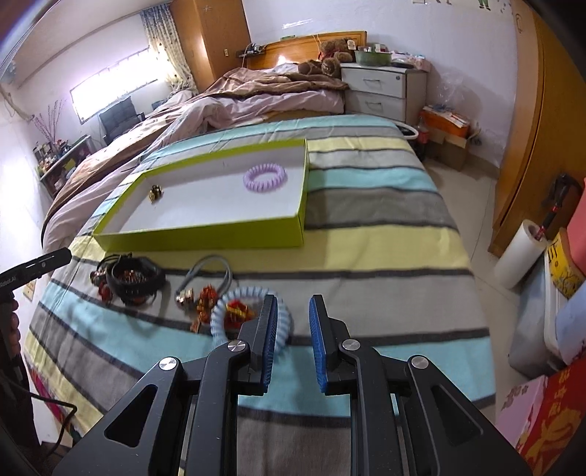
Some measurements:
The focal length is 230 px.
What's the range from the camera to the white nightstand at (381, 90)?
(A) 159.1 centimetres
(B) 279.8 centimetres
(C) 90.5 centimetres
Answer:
C
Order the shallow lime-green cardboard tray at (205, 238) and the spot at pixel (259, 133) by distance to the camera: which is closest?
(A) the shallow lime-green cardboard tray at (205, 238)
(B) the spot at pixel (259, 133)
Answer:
A
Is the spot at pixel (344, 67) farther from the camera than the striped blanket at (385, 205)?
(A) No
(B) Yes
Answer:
B
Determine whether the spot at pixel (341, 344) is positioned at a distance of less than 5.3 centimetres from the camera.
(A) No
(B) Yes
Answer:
A
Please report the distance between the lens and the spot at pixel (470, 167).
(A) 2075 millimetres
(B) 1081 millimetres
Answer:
B
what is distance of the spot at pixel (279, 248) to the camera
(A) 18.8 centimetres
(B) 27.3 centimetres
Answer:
A
